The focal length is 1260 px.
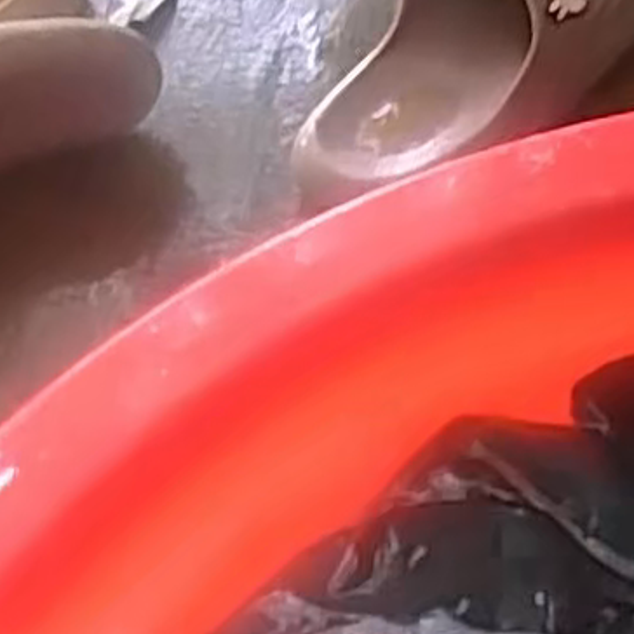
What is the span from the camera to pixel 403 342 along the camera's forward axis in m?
0.412

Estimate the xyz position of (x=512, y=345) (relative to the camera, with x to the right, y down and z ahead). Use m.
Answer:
(0.068, 0.010, 0.438)

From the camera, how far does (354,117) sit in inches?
25.57

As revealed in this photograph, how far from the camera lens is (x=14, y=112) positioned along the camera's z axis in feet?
2.016

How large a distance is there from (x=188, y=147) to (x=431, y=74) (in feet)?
0.441

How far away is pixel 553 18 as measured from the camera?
0.609m

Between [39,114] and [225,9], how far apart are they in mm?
158

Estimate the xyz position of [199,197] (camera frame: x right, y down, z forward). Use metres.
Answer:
(-0.061, -0.062, 0.661)

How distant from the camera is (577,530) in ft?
1.345

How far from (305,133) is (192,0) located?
13.5 centimetres

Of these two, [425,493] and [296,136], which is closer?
[425,493]

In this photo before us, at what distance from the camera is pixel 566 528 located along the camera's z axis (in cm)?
41.3

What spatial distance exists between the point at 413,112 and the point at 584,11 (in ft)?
0.333

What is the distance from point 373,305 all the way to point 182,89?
0.336 metres

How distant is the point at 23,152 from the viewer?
25.01 inches

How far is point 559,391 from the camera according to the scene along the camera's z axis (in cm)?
45.4

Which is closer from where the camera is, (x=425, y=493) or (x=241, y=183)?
(x=425, y=493)

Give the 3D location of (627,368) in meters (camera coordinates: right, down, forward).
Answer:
(0.113, 0.019, 0.455)

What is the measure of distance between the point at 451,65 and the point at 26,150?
0.220m

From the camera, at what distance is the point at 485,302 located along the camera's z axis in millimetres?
423
